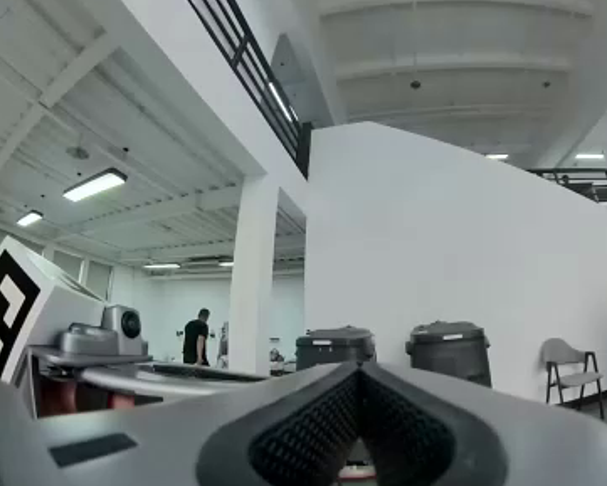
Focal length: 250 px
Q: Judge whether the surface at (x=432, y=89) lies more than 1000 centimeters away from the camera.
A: No
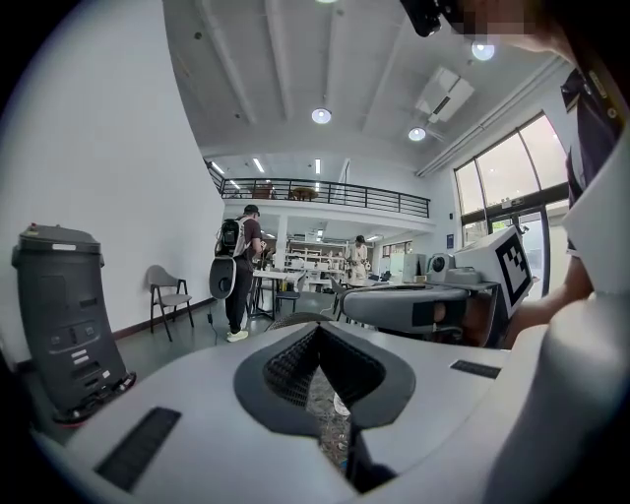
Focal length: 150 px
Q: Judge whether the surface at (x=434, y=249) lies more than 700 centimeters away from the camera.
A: No
